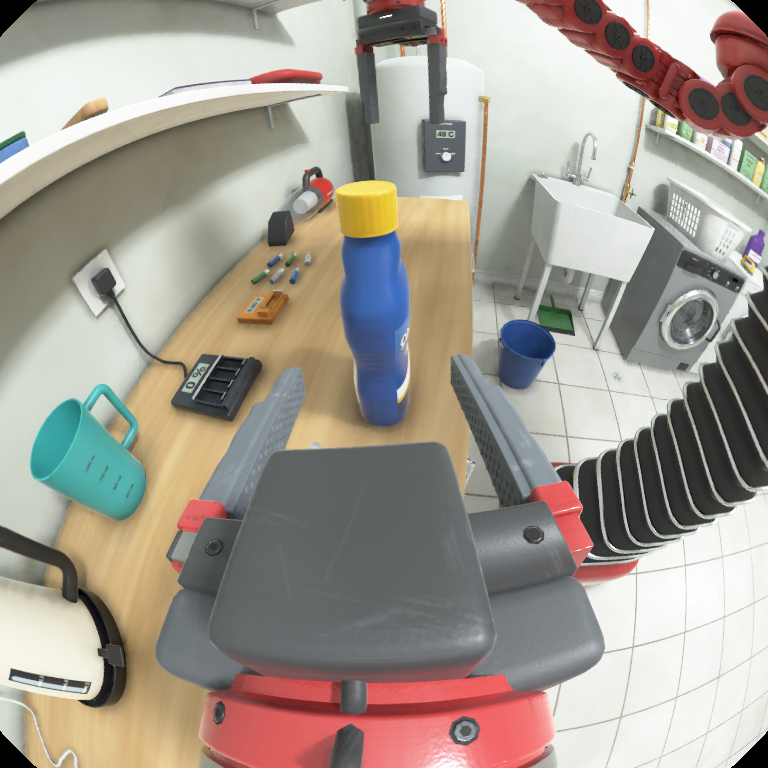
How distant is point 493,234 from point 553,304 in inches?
24.37

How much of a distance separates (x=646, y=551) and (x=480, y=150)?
5.526 ft

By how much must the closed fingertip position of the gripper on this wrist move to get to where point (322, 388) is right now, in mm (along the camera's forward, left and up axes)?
(262, 82, -11)

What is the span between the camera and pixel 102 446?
264 mm

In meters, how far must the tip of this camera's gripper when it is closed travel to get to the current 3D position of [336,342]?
0.335

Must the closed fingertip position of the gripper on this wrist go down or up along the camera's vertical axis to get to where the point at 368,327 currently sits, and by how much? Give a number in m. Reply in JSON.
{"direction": "up", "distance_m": 0.042}

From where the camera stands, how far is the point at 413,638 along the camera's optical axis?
0.89 inches

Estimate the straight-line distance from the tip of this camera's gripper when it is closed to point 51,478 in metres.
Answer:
0.379

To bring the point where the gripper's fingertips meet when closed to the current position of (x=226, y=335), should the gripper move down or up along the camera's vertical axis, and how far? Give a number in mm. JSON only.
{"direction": "up", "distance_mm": 85}

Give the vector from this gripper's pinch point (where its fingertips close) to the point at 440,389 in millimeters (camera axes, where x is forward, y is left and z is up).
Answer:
(249, -80, -13)

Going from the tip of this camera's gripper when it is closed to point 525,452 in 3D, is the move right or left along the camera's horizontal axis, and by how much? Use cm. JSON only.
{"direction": "right", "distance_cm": 4.8}

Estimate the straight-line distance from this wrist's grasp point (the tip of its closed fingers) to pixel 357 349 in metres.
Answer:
0.119

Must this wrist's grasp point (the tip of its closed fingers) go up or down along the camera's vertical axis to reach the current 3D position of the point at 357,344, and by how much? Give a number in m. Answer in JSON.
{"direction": "up", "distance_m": 0.030}

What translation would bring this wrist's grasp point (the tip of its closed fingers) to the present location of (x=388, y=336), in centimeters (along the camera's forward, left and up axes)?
(9.9, -0.8, 3.6)

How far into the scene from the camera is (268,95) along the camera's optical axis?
1.310 ft

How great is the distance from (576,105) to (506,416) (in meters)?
2.069

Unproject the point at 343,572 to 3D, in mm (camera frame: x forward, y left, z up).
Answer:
(30, 4, -21)

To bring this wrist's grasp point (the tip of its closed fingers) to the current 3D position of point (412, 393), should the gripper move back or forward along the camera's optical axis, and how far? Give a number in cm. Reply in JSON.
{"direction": "forward", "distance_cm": 24.7}

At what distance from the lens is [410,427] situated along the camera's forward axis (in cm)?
38.2

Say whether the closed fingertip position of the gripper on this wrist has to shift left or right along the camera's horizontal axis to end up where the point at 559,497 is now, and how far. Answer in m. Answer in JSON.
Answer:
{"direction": "right", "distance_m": 0.051}
